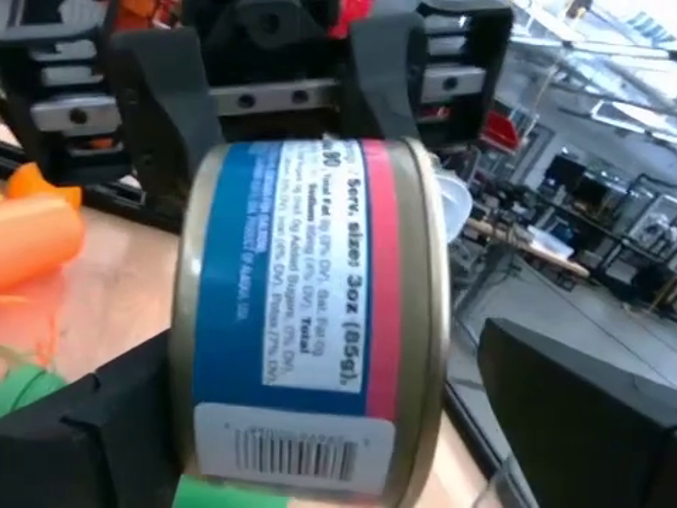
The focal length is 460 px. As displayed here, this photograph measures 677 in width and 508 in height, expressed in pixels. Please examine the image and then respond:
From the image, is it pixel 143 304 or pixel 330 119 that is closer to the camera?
pixel 330 119

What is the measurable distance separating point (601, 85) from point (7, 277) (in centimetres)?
611.5

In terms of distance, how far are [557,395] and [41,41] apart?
17.6 centimetres

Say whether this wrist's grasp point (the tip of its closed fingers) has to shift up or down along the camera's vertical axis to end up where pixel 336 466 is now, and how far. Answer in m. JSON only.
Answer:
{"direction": "down", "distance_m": 0.019}

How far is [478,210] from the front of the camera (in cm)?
266.5

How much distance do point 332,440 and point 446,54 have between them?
16.1cm

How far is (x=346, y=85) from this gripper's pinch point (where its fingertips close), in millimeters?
88

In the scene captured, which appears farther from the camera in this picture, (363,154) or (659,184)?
(659,184)

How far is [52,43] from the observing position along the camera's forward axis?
0.469 feet

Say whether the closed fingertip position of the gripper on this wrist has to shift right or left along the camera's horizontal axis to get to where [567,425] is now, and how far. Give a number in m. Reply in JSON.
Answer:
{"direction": "right", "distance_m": 0.037}

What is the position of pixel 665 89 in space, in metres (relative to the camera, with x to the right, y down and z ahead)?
(3.445, -1.745, 5.118)

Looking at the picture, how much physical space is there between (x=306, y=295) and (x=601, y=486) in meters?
0.053

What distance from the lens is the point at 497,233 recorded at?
2617mm

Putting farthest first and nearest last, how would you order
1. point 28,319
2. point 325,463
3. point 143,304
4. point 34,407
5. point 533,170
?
point 533,170
point 143,304
point 28,319
point 325,463
point 34,407

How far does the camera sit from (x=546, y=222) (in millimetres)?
5537

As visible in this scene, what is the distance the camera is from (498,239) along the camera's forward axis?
2.631 metres

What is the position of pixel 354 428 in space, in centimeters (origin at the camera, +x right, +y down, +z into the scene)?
(0.3, 2.9, 7.7)

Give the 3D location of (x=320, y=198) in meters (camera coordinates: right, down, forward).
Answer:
(-0.003, -0.010, 0.084)

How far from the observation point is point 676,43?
463.9 centimetres

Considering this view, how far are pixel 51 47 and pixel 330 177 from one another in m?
0.123

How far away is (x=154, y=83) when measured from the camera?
139 millimetres

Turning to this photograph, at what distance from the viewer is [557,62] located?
17.285 ft

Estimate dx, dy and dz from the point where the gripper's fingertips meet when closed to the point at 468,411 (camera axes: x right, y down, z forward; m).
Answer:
(0.152, 0.167, 0.442)

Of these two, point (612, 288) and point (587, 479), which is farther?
point (612, 288)

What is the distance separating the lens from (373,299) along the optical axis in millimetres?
77

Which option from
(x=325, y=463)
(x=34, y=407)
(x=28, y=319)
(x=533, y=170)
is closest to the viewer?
(x=34, y=407)

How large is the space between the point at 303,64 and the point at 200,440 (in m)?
0.144
